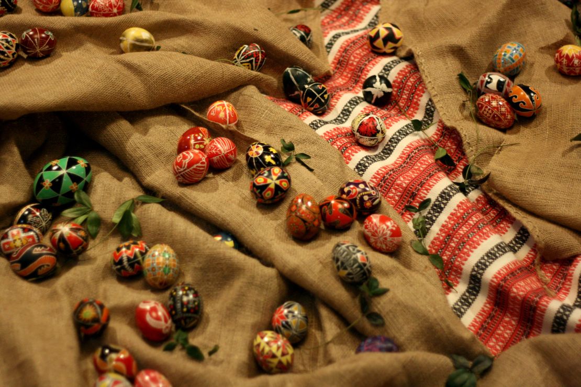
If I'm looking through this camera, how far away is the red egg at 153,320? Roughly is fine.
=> 897 millimetres
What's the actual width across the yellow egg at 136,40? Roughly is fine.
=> 37 millimetres
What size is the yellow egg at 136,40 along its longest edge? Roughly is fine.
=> 53 millimetres
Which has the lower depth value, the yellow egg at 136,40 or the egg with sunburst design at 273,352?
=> the egg with sunburst design
